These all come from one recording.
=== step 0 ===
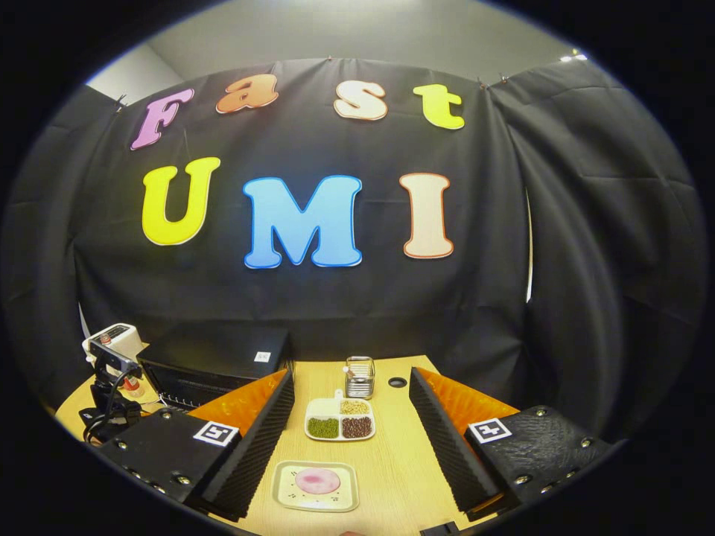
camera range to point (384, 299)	69 cm
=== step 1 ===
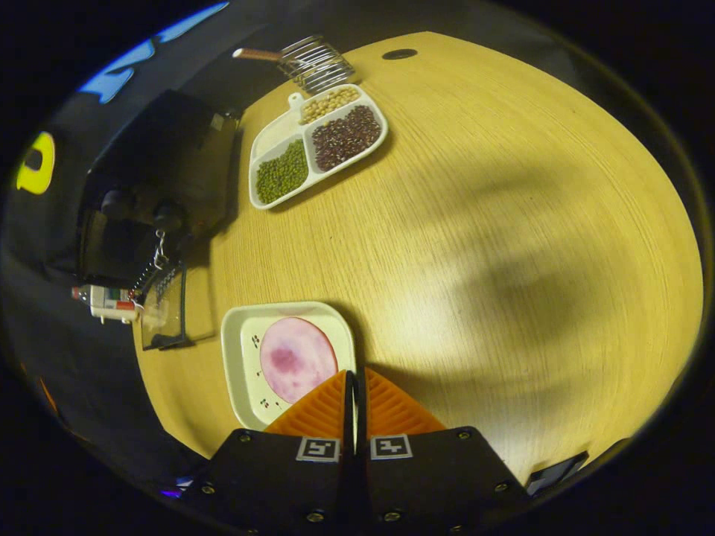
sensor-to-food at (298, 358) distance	17 cm
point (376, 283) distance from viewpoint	15 cm
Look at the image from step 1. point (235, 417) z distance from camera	21 cm
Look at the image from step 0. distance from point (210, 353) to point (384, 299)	49 cm
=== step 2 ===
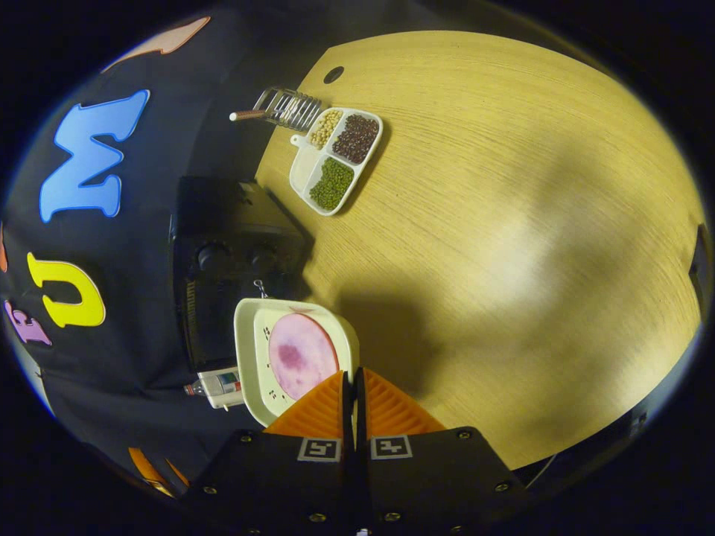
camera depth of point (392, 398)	10 cm
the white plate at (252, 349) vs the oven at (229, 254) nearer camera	The white plate
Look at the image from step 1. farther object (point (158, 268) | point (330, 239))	Point (158, 268)
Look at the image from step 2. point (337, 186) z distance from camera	27 cm
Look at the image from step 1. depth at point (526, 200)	11 cm
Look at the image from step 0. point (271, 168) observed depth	58 cm
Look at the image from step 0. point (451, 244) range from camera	68 cm
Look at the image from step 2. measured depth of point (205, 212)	25 cm
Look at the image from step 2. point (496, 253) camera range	16 cm
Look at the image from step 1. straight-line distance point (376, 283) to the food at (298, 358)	9 cm
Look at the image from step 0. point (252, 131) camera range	55 cm
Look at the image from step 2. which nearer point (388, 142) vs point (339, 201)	Point (388, 142)
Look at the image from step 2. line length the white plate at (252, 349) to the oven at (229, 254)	13 cm
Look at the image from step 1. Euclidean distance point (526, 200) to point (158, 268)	39 cm
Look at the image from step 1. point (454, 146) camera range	14 cm
